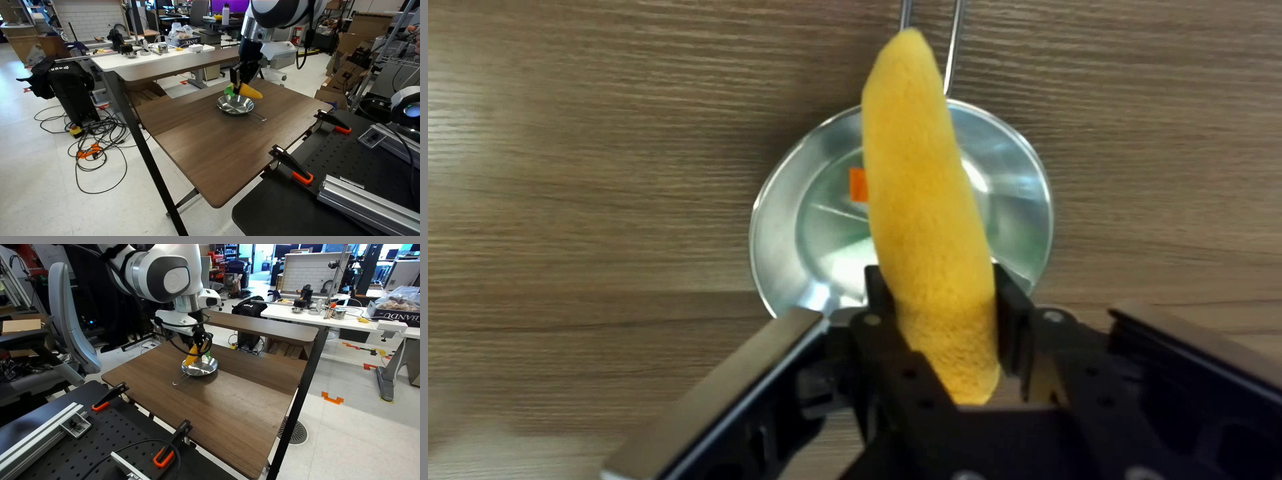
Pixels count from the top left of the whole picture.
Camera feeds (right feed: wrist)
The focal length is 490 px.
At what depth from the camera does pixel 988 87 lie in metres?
0.213

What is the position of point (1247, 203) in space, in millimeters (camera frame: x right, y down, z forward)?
(197, -20, 248)

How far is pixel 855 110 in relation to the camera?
200 mm

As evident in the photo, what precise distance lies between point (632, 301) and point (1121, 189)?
0.254 meters

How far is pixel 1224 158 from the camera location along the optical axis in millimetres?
235

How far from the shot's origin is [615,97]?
0.206 m

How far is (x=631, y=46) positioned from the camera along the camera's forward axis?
0.196m

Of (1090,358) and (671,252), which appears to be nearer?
(1090,358)

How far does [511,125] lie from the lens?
20.9 cm

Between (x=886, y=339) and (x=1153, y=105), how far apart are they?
18.4cm

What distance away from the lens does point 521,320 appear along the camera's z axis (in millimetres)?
258

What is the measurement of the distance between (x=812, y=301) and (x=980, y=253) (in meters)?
0.110

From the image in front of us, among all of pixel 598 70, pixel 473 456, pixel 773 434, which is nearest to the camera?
pixel 773 434

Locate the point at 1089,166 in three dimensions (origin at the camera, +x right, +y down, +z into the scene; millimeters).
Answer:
(110, -36, 233)

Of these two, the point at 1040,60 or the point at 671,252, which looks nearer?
the point at 1040,60

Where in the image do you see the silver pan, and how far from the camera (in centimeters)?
(776, 248), 22.4 centimeters

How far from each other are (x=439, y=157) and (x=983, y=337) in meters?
0.241

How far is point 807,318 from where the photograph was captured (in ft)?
0.406
